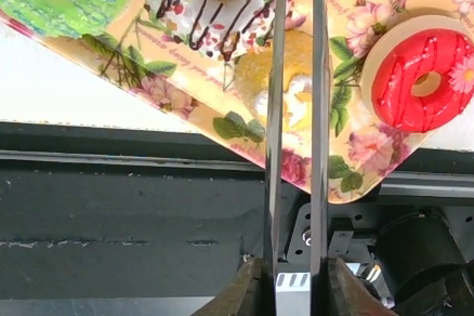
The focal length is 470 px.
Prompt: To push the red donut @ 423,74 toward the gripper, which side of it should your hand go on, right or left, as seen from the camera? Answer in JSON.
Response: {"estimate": "right"}

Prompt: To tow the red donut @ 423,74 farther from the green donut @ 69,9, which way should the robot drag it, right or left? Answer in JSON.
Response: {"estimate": "right"}

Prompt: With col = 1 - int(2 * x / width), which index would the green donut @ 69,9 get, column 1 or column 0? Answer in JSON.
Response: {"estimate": "column 1"}

